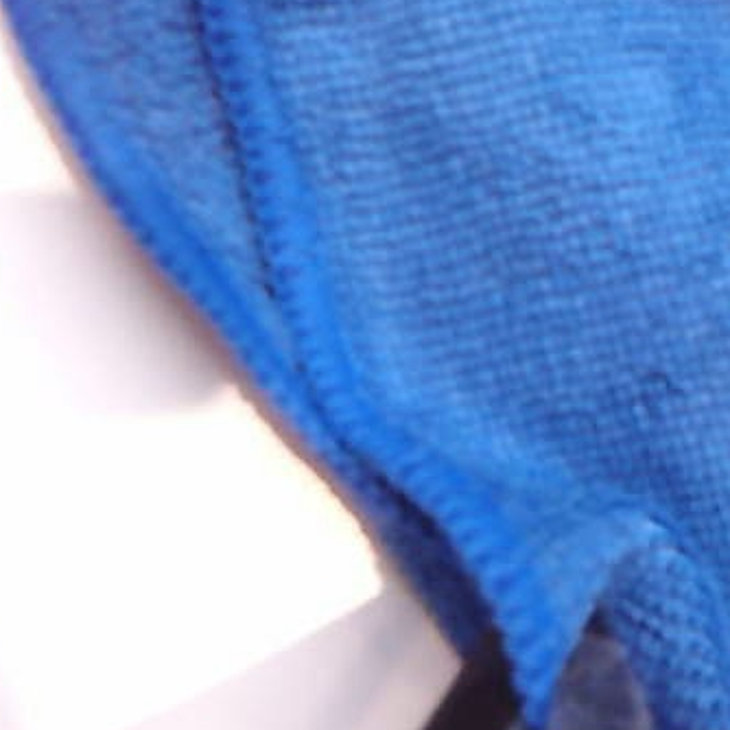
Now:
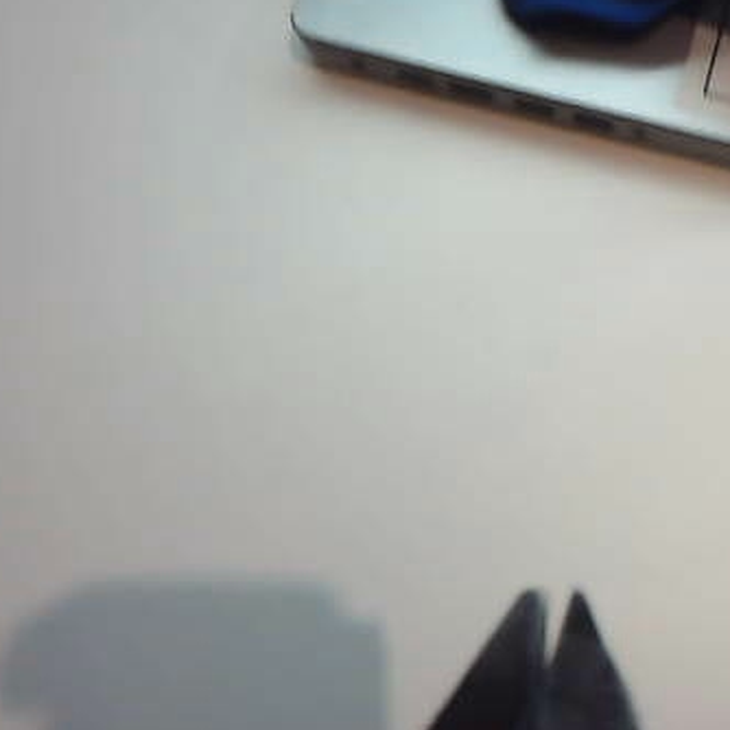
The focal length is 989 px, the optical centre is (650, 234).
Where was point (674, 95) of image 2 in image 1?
out of view
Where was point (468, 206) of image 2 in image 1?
out of view
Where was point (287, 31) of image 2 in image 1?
out of view
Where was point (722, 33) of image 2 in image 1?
out of view
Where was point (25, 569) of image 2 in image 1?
out of view
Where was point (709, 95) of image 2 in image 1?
out of view
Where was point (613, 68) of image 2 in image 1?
out of view
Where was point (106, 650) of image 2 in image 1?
out of view
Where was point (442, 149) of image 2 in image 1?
out of view
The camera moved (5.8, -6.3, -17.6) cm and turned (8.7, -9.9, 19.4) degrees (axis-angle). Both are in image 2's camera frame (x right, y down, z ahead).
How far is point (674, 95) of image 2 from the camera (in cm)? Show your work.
Same point in image 1: out of view, so can't triangulate
Estimated depth ≈ 33.2 cm
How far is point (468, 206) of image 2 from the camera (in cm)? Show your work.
Same point in image 1: out of view, so can't triangulate
Estimated depth ≈ 33.3 cm
